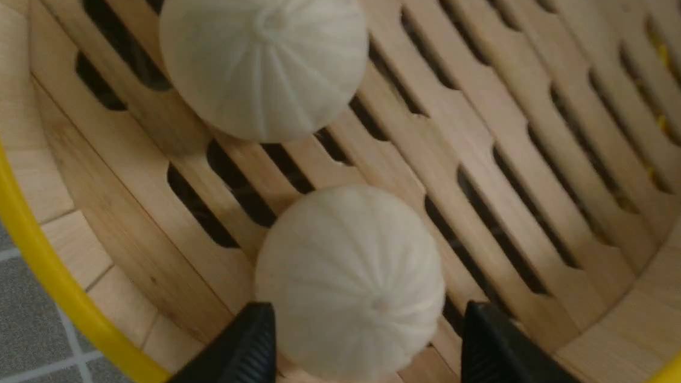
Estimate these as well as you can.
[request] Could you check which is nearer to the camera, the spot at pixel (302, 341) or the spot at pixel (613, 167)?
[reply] The spot at pixel (302, 341)
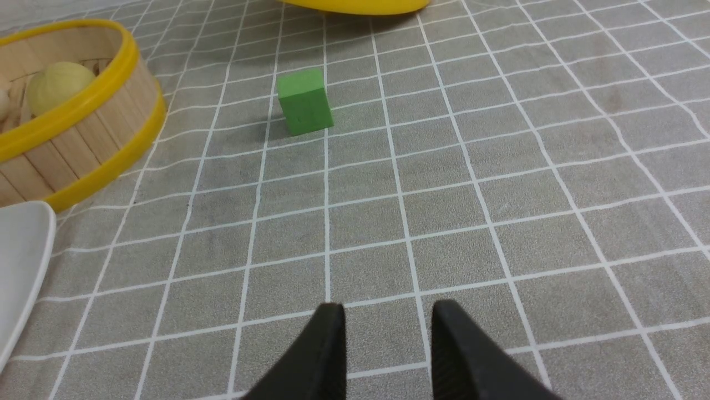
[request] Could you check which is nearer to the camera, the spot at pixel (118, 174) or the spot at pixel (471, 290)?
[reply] The spot at pixel (471, 290)
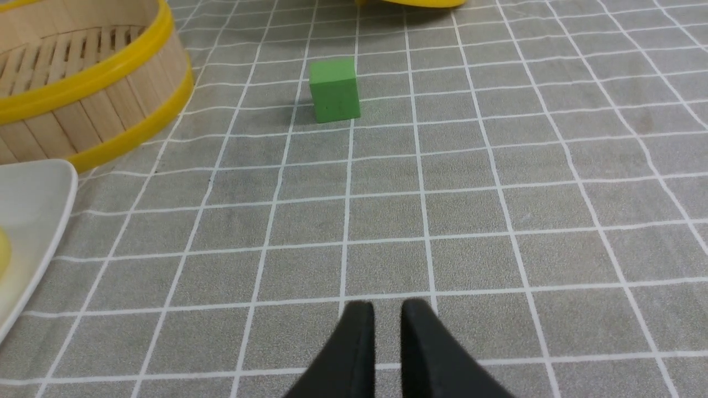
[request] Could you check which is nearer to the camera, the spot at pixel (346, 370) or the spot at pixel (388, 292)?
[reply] The spot at pixel (346, 370)
